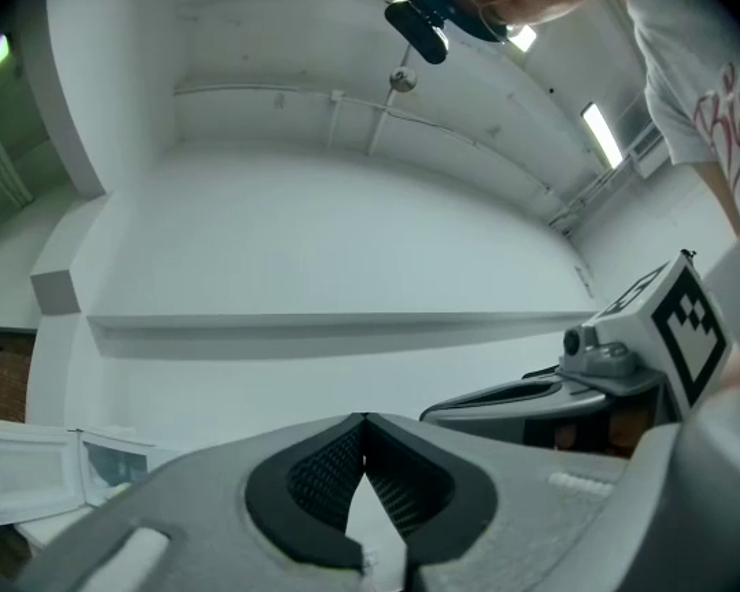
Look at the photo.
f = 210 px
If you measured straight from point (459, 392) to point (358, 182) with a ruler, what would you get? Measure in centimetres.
153.4

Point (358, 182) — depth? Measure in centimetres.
143.4

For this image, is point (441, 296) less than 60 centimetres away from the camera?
No.

